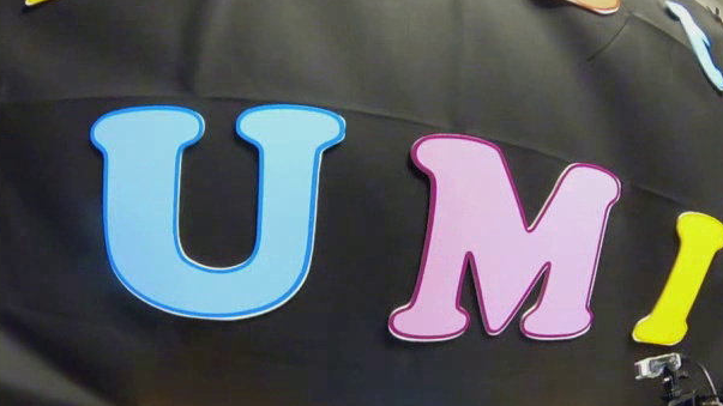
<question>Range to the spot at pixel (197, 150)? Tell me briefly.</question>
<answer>Maybe 0.449 meters.</answer>
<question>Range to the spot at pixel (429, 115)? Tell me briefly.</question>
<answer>Maybe 0.497 meters.</answer>
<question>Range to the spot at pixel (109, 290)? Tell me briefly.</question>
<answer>Maybe 0.444 meters.</answer>
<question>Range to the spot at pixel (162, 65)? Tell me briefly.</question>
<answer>Maybe 0.439 meters.</answer>
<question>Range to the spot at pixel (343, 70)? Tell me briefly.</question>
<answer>Maybe 0.479 meters.</answer>
